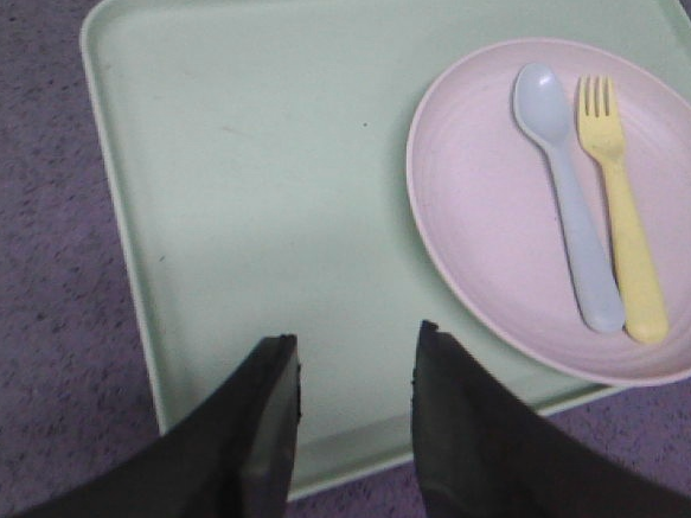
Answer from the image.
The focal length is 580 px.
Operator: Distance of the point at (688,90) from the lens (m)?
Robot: 0.382 meters
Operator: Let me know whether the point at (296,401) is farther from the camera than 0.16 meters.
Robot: No
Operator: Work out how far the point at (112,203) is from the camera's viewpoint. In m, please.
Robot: 0.279 meters
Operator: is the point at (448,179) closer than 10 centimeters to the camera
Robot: No
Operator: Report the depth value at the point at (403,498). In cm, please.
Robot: 25.9 centimeters
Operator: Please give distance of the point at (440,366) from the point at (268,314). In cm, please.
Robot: 18.0 centimeters
